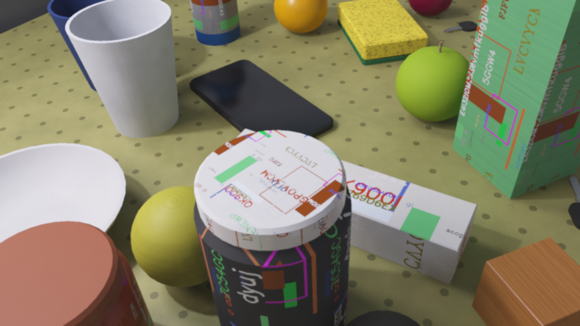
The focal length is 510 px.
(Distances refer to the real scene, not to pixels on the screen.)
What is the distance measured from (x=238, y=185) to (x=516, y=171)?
0.235 metres

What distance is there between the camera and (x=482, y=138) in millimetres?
406

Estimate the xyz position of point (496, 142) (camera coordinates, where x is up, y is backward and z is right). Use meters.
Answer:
(0.016, -0.392, 0.158)

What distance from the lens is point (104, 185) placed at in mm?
412

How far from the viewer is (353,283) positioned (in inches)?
13.67

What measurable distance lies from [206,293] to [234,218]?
13.5cm

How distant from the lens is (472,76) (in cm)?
39.4

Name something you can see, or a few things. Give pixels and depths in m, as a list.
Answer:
- key (463, 27): 0.610 m
- jar (275, 230): 0.227 m
- cup (130, 62): 0.419 m
- sponge (380, 30): 0.566 m

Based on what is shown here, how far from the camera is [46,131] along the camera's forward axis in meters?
0.497

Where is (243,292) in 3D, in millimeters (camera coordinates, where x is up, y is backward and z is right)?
(-64, -254, -23)

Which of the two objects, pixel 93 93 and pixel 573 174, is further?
pixel 93 93

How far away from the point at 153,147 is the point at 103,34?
0.114 m

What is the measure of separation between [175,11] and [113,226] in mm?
388

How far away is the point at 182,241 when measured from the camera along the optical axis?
1.016 ft

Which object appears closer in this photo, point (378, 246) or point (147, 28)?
point (378, 246)

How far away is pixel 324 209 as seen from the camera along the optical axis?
0.768 ft

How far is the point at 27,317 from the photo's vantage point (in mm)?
229

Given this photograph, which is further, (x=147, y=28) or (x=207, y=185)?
(x=147, y=28)
